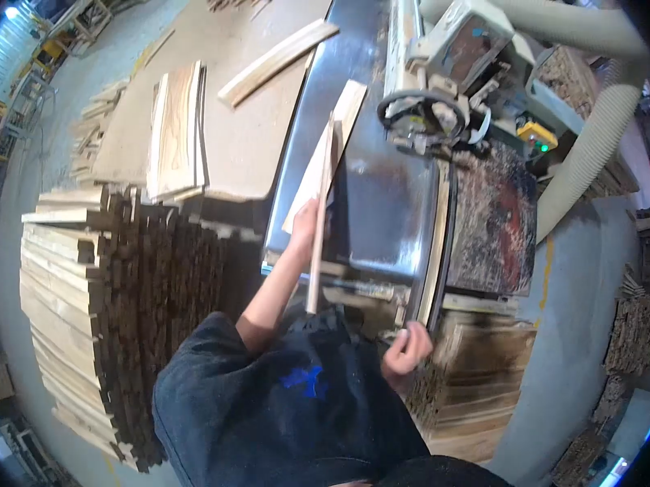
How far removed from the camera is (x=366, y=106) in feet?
2.15

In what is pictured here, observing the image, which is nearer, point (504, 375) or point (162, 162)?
point (162, 162)

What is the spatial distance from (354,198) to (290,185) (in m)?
0.17

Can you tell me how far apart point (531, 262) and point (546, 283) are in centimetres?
122.5

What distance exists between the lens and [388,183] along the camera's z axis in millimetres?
650

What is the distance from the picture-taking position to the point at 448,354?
35.81 inches

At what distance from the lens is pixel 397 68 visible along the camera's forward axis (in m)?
0.53

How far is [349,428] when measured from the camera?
20.4cm

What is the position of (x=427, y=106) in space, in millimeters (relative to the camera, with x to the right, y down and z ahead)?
(224, -297, 451)

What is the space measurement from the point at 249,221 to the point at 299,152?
0.85m

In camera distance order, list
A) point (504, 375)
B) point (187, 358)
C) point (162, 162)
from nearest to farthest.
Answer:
point (187, 358) < point (162, 162) < point (504, 375)

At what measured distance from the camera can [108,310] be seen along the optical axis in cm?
42.7

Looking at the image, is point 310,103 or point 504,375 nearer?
point 310,103

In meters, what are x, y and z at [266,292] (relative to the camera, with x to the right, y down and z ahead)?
(-0.111, 0.093, 0.462)

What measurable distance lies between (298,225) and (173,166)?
1.452 ft

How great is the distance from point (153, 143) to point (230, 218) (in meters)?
0.79

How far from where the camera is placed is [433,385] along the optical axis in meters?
1.00

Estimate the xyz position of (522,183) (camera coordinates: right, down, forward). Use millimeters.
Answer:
(714, -217, 670)

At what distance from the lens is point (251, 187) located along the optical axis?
0.67 metres

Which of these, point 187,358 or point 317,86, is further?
point 317,86

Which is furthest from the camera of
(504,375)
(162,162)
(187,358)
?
(504,375)

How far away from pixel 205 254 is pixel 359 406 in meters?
0.96

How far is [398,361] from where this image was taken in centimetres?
46.3
